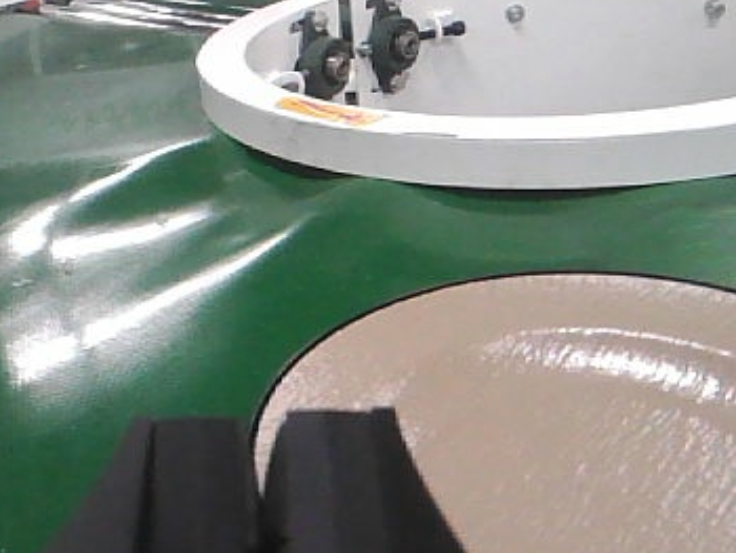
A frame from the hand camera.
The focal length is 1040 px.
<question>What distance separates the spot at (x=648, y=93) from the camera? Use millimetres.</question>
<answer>1127 mm or so.</answer>
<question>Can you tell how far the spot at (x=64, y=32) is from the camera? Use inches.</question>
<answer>Close to 44.3 in.</answer>
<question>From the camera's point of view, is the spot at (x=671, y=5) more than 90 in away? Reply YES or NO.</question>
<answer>NO.</answer>
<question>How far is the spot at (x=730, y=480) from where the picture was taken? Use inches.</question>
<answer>It's 13.1 in away.</answer>
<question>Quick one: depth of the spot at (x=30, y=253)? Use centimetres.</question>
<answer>58.7 cm, roughly.</answer>
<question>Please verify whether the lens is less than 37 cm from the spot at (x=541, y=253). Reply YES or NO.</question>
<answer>NO.</answer>
